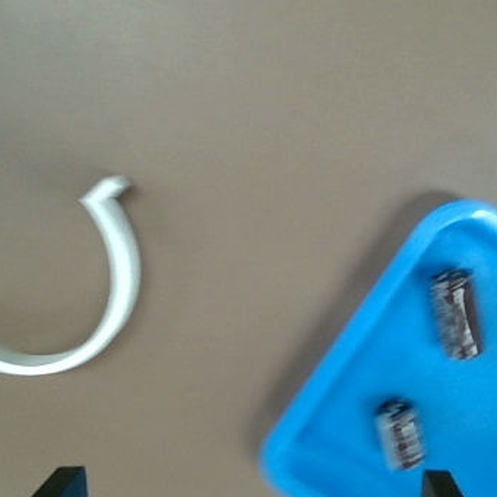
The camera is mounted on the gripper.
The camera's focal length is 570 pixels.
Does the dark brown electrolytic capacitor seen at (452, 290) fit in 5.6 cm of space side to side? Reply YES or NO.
YES
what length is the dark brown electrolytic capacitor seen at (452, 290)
6.4 cm.
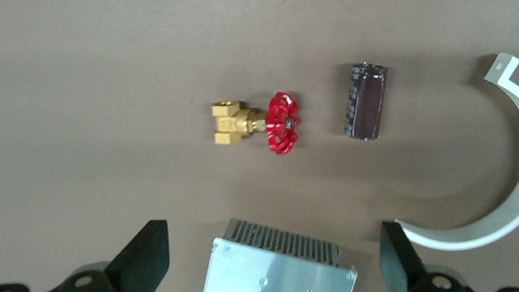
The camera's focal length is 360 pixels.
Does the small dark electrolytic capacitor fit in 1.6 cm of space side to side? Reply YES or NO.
NO
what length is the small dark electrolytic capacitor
6.2 cm.
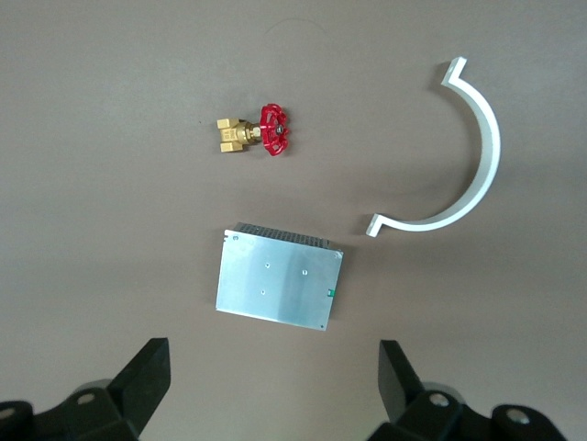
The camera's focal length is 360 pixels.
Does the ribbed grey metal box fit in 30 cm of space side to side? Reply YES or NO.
YES
